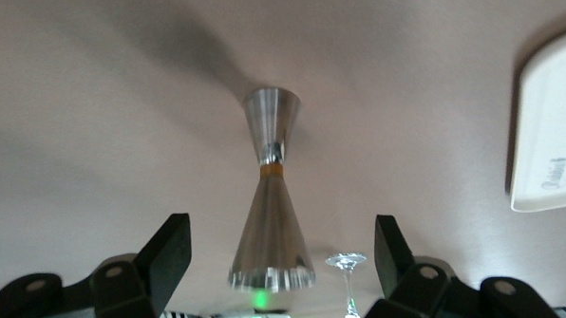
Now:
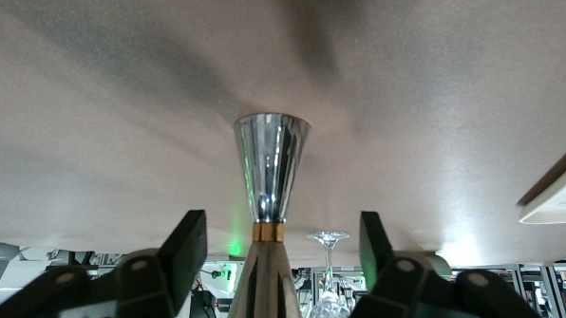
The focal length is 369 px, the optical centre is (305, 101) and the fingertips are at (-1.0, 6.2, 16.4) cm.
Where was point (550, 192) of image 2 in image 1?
[520, 165]
